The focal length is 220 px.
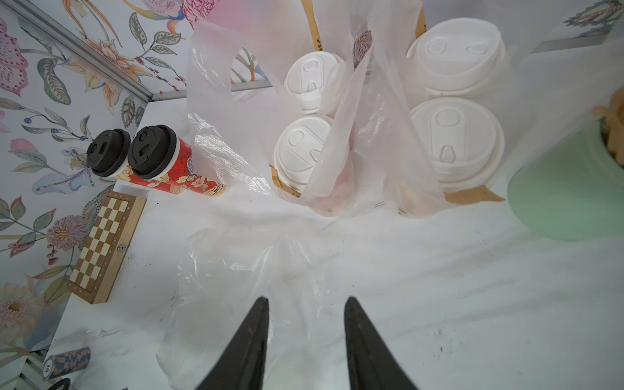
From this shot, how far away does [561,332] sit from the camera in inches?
10.18

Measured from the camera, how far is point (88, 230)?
25.82 inches

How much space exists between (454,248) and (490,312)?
0.268 feet

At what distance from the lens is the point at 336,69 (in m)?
0.250

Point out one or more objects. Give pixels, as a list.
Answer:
- full bag (395, 145)
- mint-green cup (567, 189)

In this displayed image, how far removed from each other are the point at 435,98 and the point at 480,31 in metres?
0.069

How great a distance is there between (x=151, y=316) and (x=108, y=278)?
16.0cm

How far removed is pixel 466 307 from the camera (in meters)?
0.295

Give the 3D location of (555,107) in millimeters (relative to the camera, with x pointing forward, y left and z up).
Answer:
(328, -379, 112)

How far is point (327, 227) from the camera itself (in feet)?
1.288

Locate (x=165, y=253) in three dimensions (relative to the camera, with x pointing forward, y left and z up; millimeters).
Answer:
(500, 319, -143)

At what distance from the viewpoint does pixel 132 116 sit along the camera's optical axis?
746mm

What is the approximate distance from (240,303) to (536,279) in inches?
17.51

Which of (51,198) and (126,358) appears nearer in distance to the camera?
(126,358)

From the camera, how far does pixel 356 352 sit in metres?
0.075

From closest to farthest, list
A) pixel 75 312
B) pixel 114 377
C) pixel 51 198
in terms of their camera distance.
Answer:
1. pixel 114 377
2. pixel 75 312
3. pixel 51 198

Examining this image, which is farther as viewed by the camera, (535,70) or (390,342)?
(535,70)

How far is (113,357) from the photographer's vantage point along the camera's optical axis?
1.519 feet
